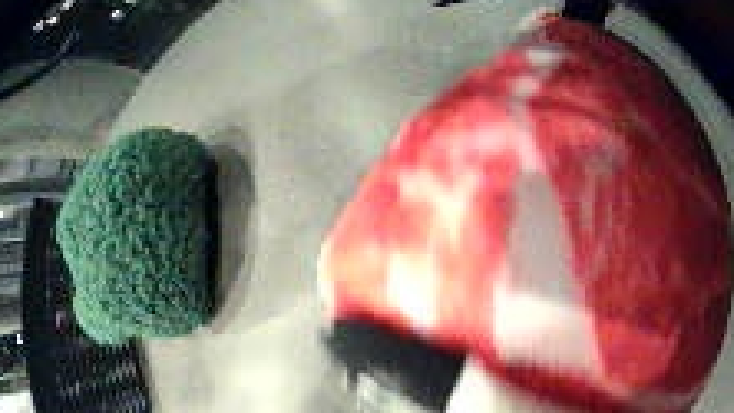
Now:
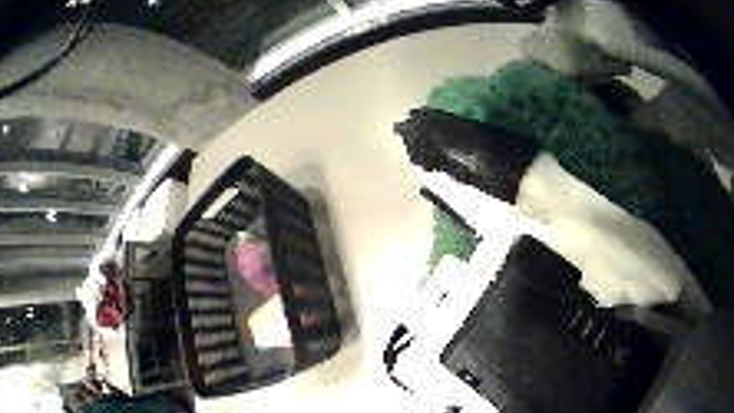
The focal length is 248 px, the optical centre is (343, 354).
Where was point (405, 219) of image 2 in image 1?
hidden
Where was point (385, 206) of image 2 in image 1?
hidden
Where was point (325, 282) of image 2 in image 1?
hidden
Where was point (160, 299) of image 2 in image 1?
hidden
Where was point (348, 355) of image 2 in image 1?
out of view
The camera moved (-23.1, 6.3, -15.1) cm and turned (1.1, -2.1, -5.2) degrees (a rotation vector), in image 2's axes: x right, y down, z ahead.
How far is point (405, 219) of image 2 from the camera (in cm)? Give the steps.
Match in image 1: hidden, so can't triangulate
Depth by eye: about 33.3 cm
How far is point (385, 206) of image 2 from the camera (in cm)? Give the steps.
Match in image 1: hidden, so can't triangulate
Depth by eye: about 34.5 cm
